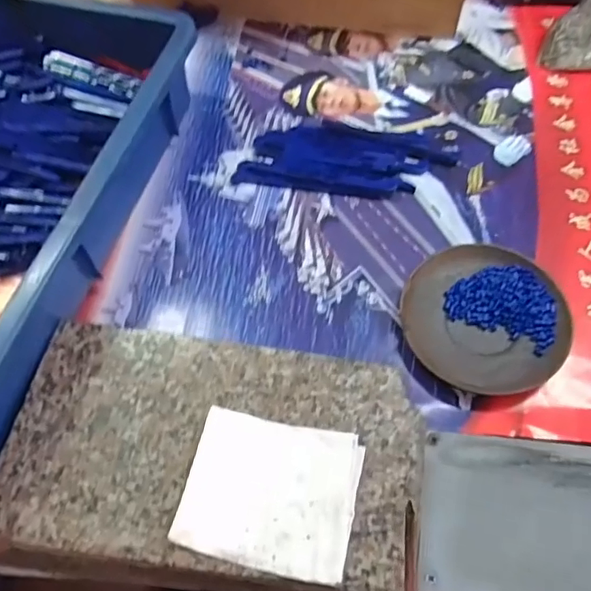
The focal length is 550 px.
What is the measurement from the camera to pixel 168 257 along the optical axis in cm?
42.6

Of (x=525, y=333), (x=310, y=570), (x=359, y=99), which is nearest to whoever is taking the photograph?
(x=310, y=570)

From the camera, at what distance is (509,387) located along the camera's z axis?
0.351 metres

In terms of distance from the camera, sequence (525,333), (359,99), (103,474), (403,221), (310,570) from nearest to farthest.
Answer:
(310,570), (103,474), (525,333), (403,221), (359,99)

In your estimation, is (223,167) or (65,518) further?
(223,167)

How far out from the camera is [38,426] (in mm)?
341

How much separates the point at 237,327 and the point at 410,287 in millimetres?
127

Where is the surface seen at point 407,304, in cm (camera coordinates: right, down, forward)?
(7.9, 0.6, 37.7)

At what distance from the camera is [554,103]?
489mm

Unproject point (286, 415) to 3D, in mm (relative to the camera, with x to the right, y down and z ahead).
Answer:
(-5, 74, 335)

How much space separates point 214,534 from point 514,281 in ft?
0.856

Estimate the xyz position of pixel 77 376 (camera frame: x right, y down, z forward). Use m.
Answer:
(-0.136, 0.051, 0.355)

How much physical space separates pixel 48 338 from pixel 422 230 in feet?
0.917

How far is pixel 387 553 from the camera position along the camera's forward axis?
0.295 m

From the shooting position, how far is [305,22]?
555mm

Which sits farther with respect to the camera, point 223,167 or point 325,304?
point 223,167

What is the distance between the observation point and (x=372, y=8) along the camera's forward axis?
52.9 centimetres

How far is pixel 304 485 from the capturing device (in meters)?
0.312

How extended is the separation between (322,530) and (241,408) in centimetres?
8.7

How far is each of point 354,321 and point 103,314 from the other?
0.588 feet

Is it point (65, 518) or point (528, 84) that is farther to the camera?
point (528, 84)

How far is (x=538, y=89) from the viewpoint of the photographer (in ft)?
1.635

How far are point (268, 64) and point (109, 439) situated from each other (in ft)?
1.227
